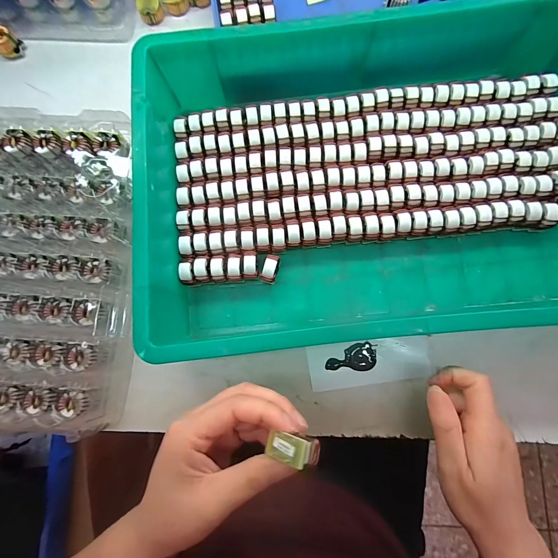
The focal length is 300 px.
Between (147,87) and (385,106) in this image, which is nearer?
(147,87)

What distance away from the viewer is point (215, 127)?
0.313 meters

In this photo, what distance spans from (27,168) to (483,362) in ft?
1.632

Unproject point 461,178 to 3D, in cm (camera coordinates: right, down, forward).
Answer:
(17.9, -9.9, 29.1)

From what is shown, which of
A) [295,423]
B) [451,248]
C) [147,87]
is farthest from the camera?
[451,248]

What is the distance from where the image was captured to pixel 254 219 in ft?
0.958

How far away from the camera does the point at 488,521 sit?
0.655 ft

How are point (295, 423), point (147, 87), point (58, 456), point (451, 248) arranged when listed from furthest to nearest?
point (58, 456), point (451, 248), point (147, 87), point (295, 423)

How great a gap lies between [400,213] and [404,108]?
0.116m

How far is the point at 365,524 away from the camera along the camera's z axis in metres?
0.314

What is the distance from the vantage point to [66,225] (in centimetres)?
29.9

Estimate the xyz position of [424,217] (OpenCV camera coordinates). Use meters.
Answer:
(0.137, -0.058, 0.281)

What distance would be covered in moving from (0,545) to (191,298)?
688 mm

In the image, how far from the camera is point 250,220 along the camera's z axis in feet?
0.960

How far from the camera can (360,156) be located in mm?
299

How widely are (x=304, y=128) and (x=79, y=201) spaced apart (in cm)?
24.0

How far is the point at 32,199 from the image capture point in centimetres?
30.1

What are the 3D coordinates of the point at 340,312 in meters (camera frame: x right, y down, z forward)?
(0.062, 0.034, 0.298)

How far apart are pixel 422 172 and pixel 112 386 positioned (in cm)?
36.2

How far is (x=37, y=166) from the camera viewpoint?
306 mm

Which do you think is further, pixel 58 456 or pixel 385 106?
pixel 58 456

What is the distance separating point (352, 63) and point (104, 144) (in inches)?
10.68
